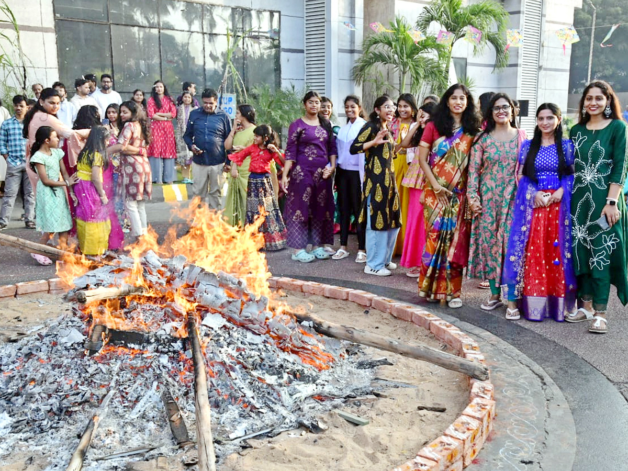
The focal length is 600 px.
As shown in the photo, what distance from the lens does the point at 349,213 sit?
27.0ft

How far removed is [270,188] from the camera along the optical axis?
28.2 feet

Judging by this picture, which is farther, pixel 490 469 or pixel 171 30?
pixel 171 30

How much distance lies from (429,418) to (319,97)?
5059 millimetres

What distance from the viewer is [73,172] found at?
848 centimetres

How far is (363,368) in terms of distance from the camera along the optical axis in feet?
15.0

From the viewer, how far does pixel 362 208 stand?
741 centimetres

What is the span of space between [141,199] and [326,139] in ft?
9.12

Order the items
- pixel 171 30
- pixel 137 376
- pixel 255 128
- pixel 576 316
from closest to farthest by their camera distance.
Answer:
pixel 137 376
pixel 576 316
pixel 255 128
pixel 171 30

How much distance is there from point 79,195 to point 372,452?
5709 millimetres

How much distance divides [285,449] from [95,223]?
527 centimetres

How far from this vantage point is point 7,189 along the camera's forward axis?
960cm

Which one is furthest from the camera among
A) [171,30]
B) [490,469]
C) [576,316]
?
[171,30]

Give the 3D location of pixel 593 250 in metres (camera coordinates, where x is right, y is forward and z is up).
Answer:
(2.58, 5.54, -0.14)

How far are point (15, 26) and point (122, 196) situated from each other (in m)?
4.94

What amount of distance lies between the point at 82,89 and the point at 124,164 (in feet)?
11.8

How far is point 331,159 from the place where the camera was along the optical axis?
801 centimetres

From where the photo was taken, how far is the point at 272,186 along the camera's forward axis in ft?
28.5

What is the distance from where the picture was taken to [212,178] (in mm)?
9258

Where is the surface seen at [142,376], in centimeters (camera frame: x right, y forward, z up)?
(-114, 397, -93)

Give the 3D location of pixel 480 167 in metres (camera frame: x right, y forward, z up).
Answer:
(1.65, 5.96, 0.68)

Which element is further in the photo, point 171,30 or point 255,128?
point 171,30

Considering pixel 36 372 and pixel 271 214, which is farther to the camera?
pixel 271 214
